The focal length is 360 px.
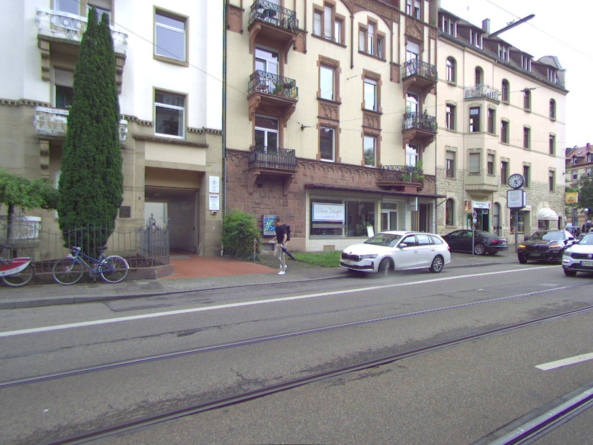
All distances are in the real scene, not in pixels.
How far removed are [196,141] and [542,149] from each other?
115 ft

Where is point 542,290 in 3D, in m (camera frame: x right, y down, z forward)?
(5.89, 1.56, 8.80)

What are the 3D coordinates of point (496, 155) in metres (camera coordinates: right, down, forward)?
(17.21, -5.53, 31.60)

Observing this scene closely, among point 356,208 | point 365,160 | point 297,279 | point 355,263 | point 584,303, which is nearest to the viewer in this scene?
point 584,303

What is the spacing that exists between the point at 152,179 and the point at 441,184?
20517 millimetres

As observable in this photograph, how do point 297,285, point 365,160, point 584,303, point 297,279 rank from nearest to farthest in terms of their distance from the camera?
point 584,303
point 297,285
point 297,279
point 365,160

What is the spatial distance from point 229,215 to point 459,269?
32.3 feet

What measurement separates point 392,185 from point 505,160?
49.5ft

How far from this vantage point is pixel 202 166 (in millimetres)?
17132

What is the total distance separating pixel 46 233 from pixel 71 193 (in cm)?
531

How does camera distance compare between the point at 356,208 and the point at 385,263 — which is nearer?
the point at 385,263

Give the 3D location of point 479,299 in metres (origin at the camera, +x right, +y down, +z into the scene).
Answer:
(3.84, 1.54, 7.69)

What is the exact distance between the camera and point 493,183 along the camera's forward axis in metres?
29.3

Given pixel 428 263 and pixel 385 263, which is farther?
pixel 428 263

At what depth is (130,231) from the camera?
1525cm

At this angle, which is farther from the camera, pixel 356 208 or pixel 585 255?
pixel 356 208

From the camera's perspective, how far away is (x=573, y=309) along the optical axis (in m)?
6.66

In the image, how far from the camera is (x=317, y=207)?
2103cm

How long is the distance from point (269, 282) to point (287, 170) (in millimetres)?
9831

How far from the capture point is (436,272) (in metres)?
12.3

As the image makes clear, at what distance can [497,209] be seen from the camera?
3180 centimetres

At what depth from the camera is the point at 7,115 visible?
13410 millimetres

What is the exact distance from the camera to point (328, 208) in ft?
70.3
